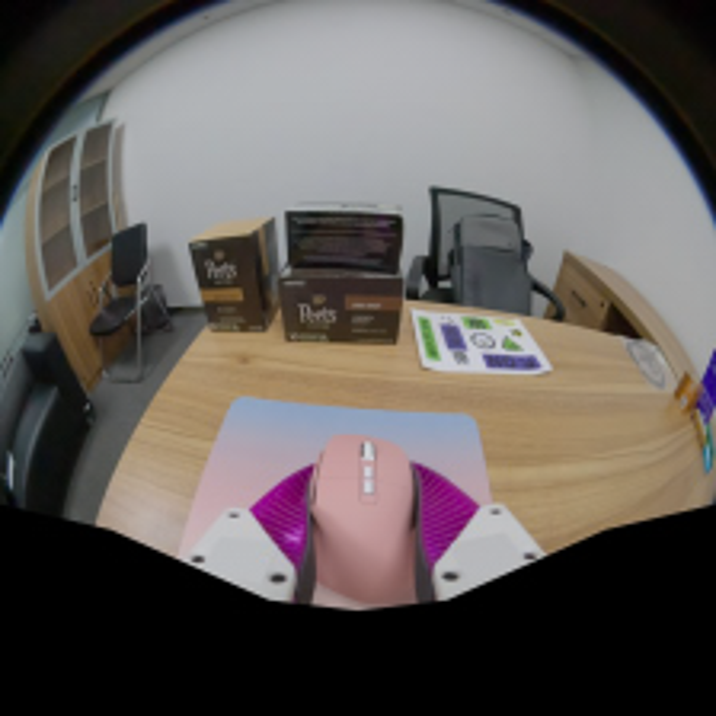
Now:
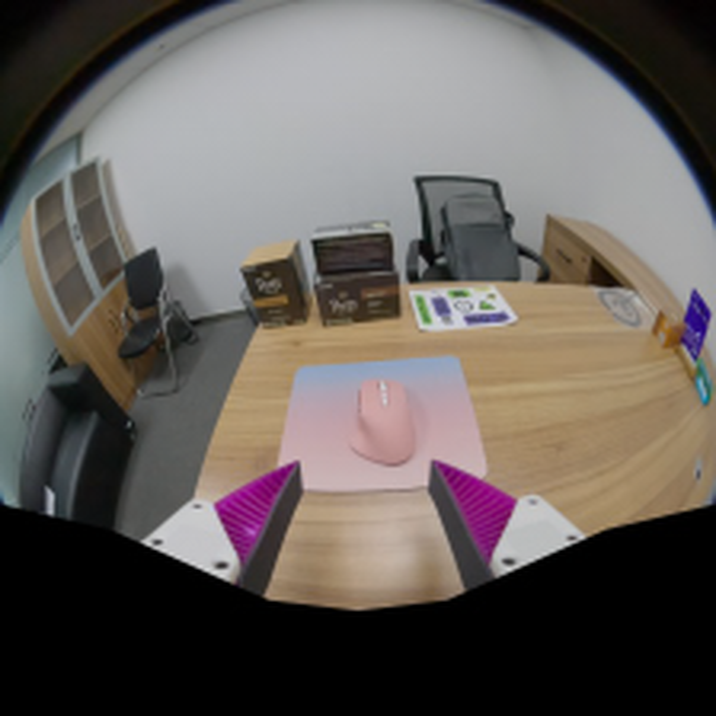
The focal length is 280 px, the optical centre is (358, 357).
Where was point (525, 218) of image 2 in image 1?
[542, 252]
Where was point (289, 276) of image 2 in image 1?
[248, 262]
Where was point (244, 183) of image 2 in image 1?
[247, 169]
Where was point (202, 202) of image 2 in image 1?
[201, 183]
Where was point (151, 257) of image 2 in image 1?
[140, 232]
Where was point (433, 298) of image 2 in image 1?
[442, 325]
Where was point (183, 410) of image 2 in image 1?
[142, 403]
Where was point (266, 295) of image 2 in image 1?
[216, 285]
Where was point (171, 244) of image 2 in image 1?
[162, 221]
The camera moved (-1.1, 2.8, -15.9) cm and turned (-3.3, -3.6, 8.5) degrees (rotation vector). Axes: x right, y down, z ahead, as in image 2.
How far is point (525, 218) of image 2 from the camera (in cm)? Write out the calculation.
Match in image 1: (542, 252)
Lens distortion: too large to triangulate
Estimated depth ≈ 138.2 cm
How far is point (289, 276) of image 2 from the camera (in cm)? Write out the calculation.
Match in image 1: (248, 262)
Lens distortion: too large to triangulate
Estimated depth ≈ 47.9 cm
